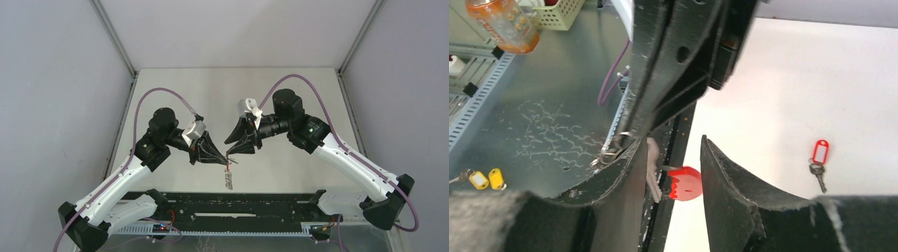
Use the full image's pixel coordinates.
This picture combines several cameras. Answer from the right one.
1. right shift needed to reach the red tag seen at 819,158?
Yep
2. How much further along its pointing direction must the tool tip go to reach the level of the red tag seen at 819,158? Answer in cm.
14.6 cm
